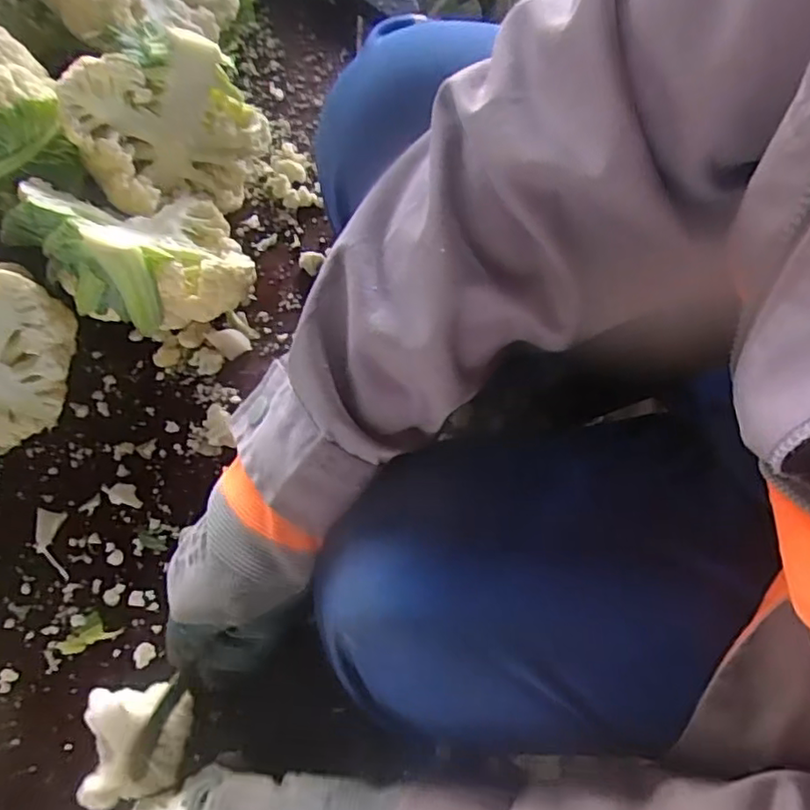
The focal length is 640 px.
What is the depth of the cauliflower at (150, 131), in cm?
42.2
